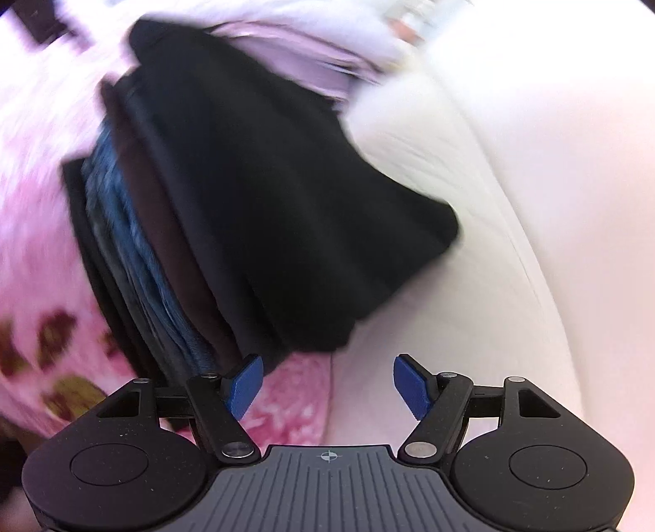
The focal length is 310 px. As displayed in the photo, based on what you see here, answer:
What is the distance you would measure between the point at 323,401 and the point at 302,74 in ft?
2.941

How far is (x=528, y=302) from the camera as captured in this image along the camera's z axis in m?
0.395

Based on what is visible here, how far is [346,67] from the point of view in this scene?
794 millimetres

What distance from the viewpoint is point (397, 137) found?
70.4 cm

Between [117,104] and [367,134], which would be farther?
[367,134]

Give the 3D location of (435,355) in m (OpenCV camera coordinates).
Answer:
(0.160, 0.130, 0.418)

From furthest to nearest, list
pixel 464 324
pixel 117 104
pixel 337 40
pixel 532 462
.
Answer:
1. pixel 337 40
2. pixel 464 324
3. pixel 117 104
4. pixel 532 462

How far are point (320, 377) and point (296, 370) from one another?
5.0cm

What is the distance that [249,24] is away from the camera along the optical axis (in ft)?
2.159

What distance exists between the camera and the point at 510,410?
65mm

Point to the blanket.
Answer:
[33, 230]

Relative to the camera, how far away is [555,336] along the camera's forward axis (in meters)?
0.366

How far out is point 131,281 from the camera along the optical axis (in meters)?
0.260

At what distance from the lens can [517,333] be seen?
1.237ft

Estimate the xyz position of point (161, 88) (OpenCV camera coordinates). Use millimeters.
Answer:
(-163, -179, 236)

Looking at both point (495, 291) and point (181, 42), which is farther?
point (495, 291)

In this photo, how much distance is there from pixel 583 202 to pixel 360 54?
28.22 inches

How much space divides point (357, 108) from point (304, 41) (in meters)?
0.265
